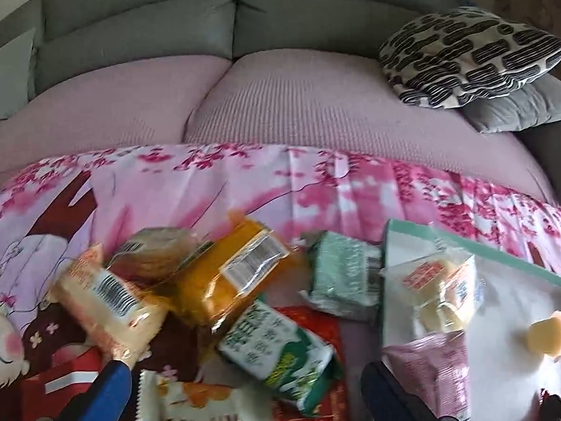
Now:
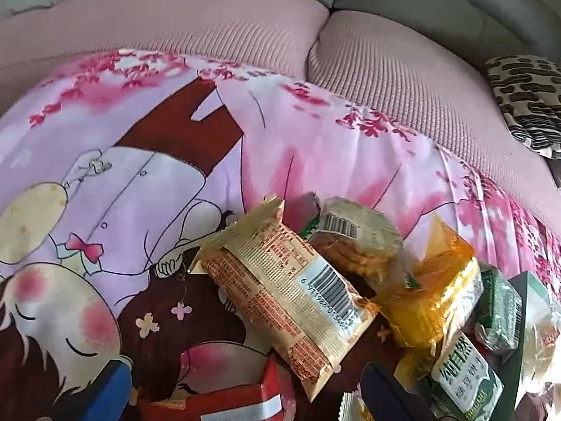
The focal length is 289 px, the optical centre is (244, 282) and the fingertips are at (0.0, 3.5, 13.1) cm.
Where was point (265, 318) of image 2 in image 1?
[78, 320]
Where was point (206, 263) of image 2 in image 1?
[53, 294]
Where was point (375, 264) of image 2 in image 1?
[160, 267]
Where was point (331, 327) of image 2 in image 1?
[111, 315]
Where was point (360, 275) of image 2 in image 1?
[155, 278]
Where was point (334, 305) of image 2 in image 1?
[113, 300]
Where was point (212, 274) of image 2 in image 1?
[58, 300]
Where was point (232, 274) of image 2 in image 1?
[62, 296]
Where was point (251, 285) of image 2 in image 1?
[68, 300]
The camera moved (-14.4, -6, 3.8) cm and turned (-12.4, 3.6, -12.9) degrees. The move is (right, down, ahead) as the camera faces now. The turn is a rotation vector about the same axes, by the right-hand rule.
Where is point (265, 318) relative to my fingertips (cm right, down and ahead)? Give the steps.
In image 1: (78, 320)
Lens distortion: too large to triangulate
Estimated depth ≈ 14.1 cm
Right of the camera = (x − centre x) × depth ÷ focal length = (265 − 244) × 14.1 ÷ 289 = 1.0 cm
Down from the camera = (y − centre y) × depth ÷ focal length = (318 − 282) × 14.1 ÷ 289 = 1.8 cm
From the fingertips = (right, down, depth) − fingertips = (1.0, 1.8, 14.1) − (0.0, 3.5, 13.1) = (1.0, -1.7, 1.0) cm
Between the fingers? maybe
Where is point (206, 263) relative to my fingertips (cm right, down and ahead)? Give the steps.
In image 1: (53, 294)
Lens distortion: too large to triangulate
Estimated depth ≈ 14.7 cm
Right of the camera = (x − centre x) × depth ÷ focal length = (206 − 244) × 14.7 ÷ 289 = -1.9 cm
Down from the camera = (y − centre y) × depth ÷ focal length = (263 − 282) × 14.7 ÷ 289 = -1.0 cm
From the fingertips = (right, down, depth) − fingertips = (-1.9, -1.0, 14.7) − (0.0, 3.5, 13.1) = (-1.9, -4.5, 1.6) cm
Between the fingers? no
